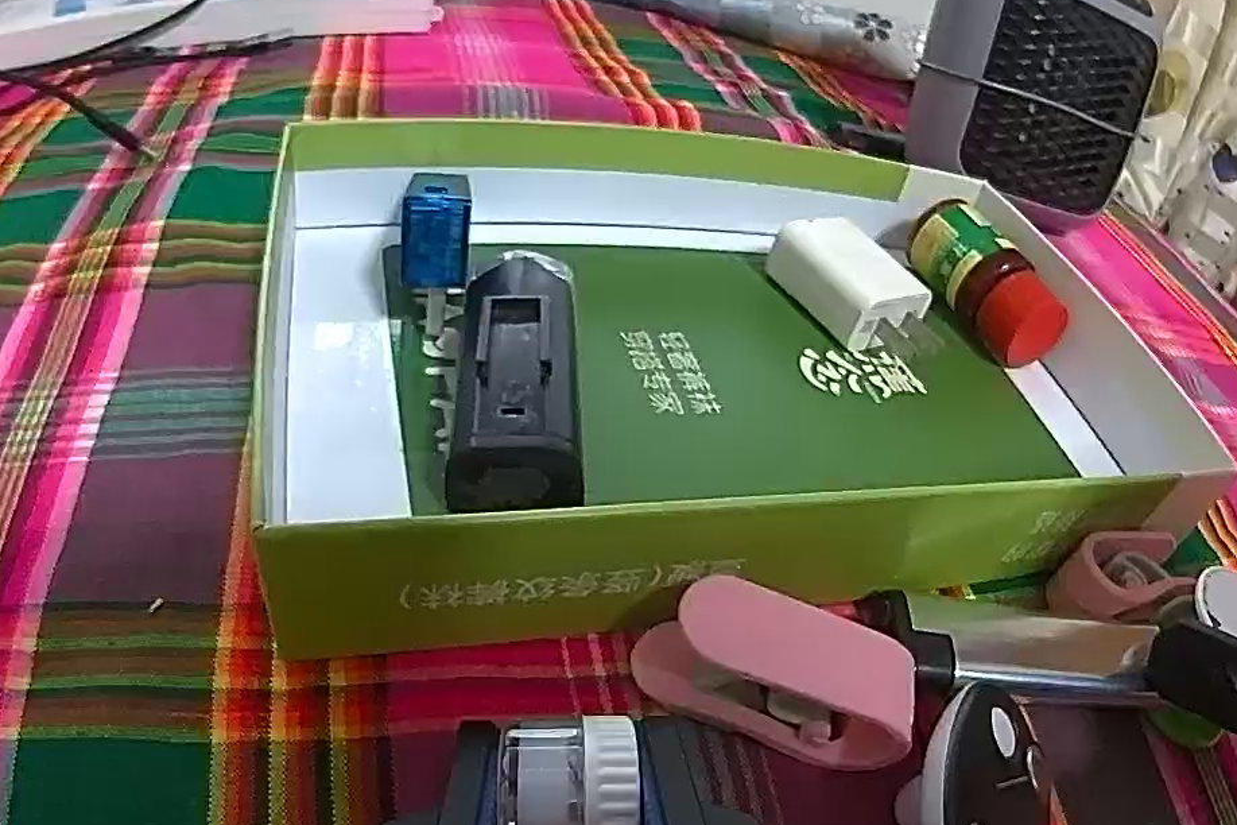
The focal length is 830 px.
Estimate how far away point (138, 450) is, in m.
0.163
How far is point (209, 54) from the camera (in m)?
0.326
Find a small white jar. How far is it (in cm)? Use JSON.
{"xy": [567, 805], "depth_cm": 10.4}
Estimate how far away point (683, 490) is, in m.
0.176
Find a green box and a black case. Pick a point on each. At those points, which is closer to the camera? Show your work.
Green box: pixel (695, 542), depth ≈ 13.4 cm
Black case: pixel (512, 382), depth ≈ 16.0 cm
Depths: 13.4 < 16.0
Answer: green box
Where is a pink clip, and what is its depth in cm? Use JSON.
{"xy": [783, 673], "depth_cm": 12.5}
